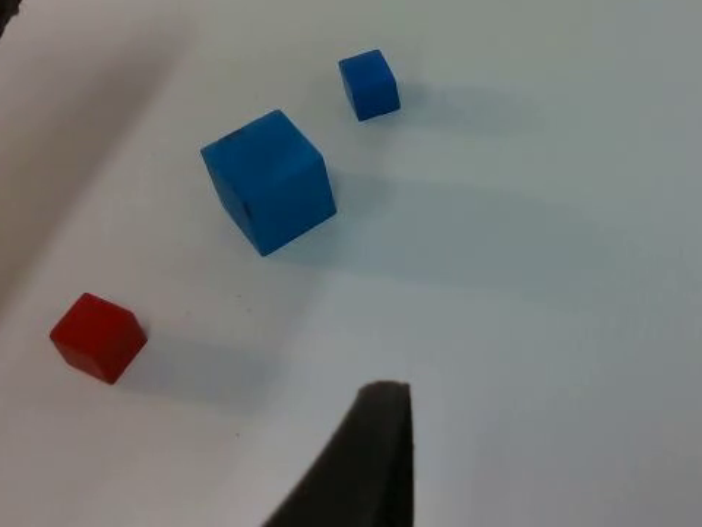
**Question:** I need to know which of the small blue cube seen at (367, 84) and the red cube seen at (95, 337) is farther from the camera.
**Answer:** small blue cube

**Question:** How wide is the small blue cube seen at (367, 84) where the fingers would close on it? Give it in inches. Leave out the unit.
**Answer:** 1.2

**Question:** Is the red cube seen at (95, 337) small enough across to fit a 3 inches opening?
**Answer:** Yep

